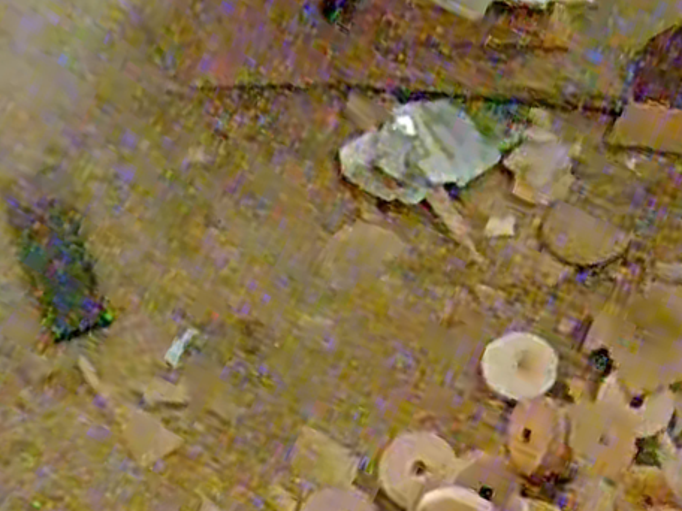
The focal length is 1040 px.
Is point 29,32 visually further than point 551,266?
Yes

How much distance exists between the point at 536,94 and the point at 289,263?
0.23 m

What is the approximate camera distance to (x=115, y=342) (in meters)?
0.75

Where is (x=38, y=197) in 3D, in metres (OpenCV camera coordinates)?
(-0.229, -0.043, 0.851)

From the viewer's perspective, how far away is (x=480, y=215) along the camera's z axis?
766 mm

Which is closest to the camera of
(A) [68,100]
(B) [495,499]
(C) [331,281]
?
(B) [495,499]

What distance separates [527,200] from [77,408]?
1.144 feet

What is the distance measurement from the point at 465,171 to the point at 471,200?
0.03m

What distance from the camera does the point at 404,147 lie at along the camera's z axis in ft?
2.62

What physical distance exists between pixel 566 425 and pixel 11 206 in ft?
1.52

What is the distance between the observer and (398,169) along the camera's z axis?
2.593 feet

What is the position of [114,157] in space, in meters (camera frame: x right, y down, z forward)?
(-0.175, -0.076, 0.862)

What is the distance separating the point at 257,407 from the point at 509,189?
0.25 metres

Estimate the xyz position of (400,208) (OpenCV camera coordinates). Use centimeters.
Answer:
(4.5, -3.5, 77.7)

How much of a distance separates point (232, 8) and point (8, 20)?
185 mm

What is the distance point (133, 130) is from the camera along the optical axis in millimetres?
878

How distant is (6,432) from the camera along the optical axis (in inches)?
28.67

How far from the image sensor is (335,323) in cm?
74.6

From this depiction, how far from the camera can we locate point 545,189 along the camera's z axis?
0.77 metres

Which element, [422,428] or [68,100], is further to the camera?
[68,100]

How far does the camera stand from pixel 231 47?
89.2cm

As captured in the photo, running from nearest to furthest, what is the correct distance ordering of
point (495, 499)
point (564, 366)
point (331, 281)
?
point (495, 499), point (564, 366), point (331, 281)

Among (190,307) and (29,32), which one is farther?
(29,32)
